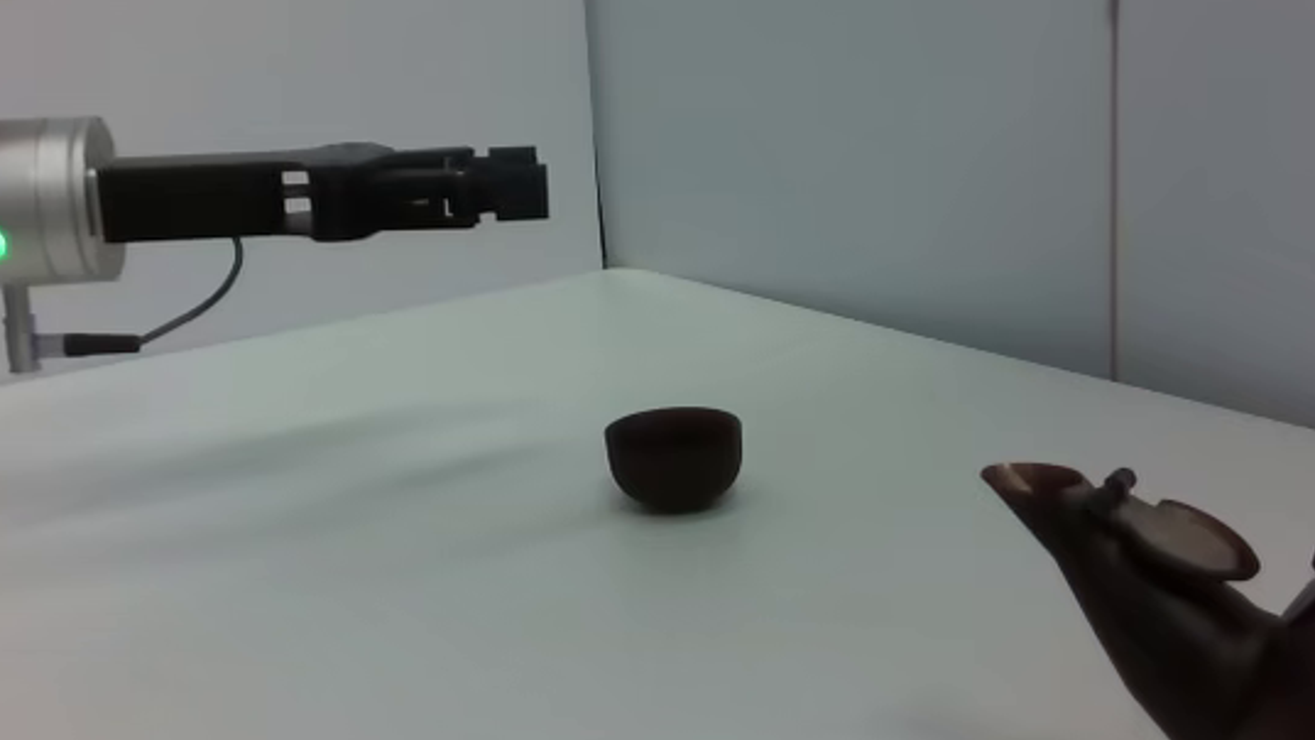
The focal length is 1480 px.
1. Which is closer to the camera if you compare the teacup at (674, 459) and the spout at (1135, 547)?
spout
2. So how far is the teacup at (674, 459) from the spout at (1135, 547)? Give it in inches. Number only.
10.3
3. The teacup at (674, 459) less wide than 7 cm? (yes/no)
yes
